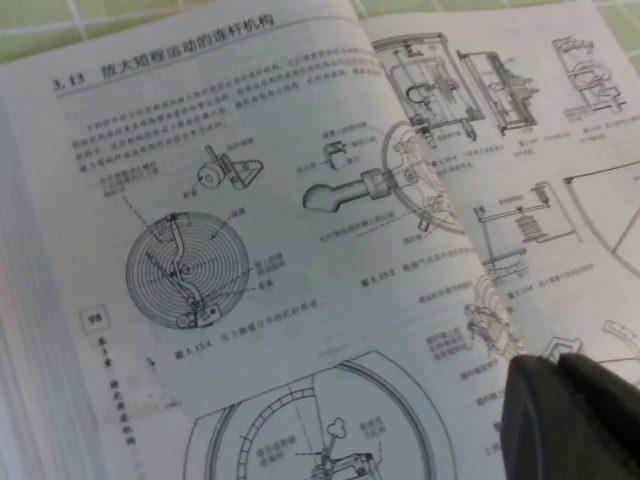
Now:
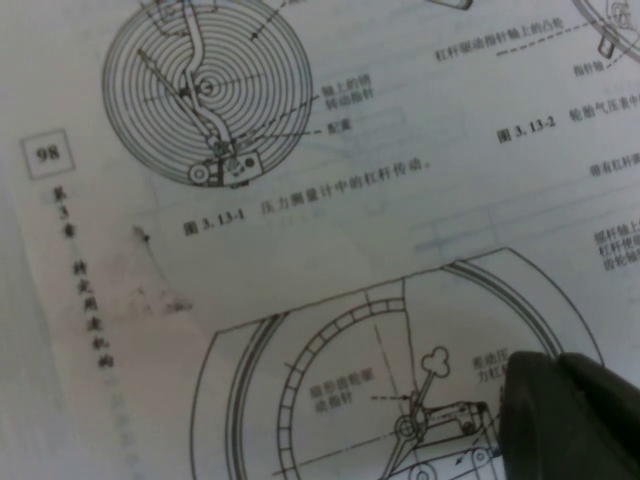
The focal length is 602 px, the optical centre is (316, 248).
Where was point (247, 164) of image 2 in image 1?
[211, 312]
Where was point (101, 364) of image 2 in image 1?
[128, 442]
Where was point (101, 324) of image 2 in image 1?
[127, 418]
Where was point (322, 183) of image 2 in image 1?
[257, 319]
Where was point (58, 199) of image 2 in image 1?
[101, 344]
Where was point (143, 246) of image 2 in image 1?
[151, 368]
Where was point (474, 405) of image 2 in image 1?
[363, 455]
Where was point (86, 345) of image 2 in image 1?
[119, 431]
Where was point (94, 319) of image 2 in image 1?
[123, 415]
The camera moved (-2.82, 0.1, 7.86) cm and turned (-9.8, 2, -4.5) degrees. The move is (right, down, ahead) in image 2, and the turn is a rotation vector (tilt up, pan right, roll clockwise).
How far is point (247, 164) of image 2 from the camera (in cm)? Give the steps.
Match in image 1: (211, 312)
Lens distortion: small
With the camera's turn undone = (211, 312) rotated by (9.8, -2, 4.5) degrees = (189, 200)
Disparity in x = 189 - 247 = -58 px
Pixels from centre = 189 - 316 = -127 px
Depth = (focal length * move right - pixels from centre * move ahead) / disparity = (602 * (-2.82) - (-127) * 7.86) / (-58) = (-1697.64 - (-998.22)) / (-58) = -699.42 / (-58) = 12.1 cm
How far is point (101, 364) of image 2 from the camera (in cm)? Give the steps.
Match in image 1: (128, 442)
Lens distortion: small
With the camera's turn undone = (128, 442) rotated by (9.8, -2, 4.5) degrees = (102, 319)
Disparity in y = 319 - 364 = -45 px
Pixels from centre = 319 - 248 = 71 px
Depth = (focal length * move down - pixels from centre * move ahead) / disparity = (602 * 0.1 - 71 * 7.86) / (-45) = (60.2 - 558.06) / (-45) = -497.86 / (-45) = 11.1 cm
